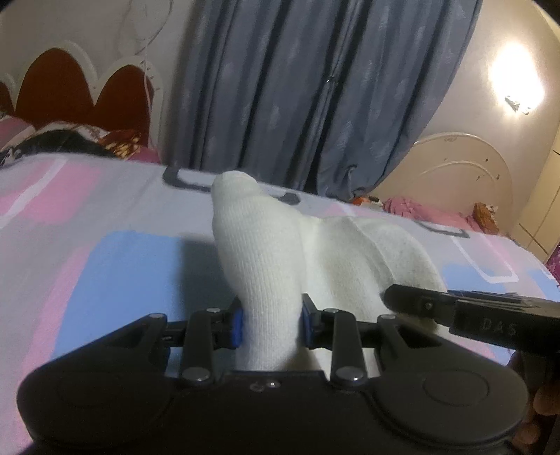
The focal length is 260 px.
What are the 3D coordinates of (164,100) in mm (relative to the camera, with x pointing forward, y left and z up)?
(1070, 543, 681)

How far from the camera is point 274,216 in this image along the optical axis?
17.1 cm

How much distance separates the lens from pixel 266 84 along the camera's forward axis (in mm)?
1046

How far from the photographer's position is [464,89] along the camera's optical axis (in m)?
1.141

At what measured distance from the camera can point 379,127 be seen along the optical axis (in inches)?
47.46

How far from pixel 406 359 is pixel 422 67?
5.145 feet

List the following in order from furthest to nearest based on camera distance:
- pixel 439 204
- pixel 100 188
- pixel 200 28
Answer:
pixel 439 204 → pixel 200 28 → pixel 100 188

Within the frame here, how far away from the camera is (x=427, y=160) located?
4.633 feet

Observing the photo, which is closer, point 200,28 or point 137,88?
point 200,28

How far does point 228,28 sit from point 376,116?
835mm

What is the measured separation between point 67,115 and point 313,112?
4.357ft

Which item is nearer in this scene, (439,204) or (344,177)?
(344,177)

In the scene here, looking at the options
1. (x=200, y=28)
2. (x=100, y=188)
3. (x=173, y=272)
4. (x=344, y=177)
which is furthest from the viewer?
(x=344, y=177)

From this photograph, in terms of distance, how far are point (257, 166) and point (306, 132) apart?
309 millimetres

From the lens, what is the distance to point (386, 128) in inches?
47.77

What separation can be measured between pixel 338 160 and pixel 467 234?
81.5 centimetres

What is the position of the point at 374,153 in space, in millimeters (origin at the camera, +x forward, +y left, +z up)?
(1273, -535, 454)

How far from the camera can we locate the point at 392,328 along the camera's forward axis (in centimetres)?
8.7

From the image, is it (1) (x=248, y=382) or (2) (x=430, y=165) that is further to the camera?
(2) (x=430, y=165)

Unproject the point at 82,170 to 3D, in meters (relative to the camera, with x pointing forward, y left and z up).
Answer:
(0.352, 0.335, 0.118)

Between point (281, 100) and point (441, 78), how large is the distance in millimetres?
926

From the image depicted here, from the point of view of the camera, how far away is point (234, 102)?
107.8cm

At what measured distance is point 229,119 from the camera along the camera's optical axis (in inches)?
44.12
